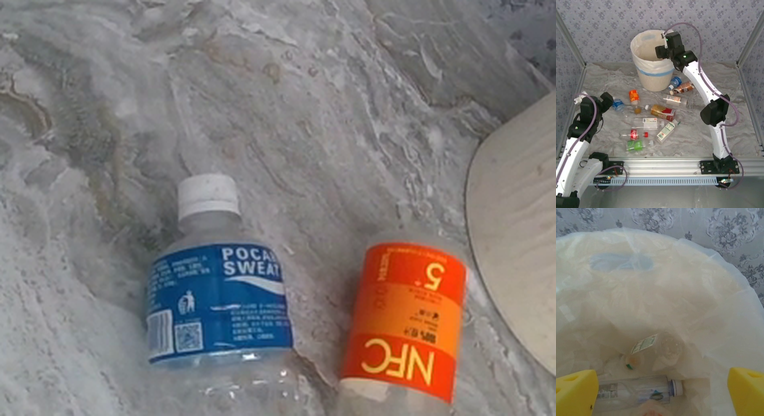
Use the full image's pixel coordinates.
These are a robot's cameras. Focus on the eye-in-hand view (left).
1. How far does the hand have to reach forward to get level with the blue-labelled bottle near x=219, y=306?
149 millimeters ahead.
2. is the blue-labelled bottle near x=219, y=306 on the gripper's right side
Nope
